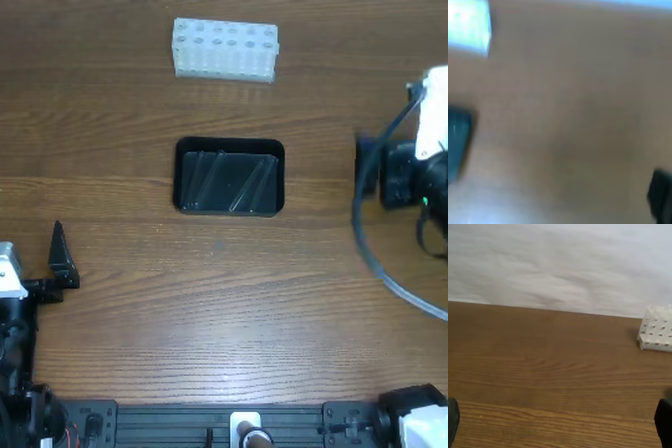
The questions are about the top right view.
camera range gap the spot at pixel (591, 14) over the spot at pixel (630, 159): 11.8 cm
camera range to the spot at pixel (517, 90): 48.2 cm
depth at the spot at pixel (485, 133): 43.9 cm
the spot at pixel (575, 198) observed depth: 42.4 cm
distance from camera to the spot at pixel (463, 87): 46.6 cm
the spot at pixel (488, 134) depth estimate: 43.9 cm
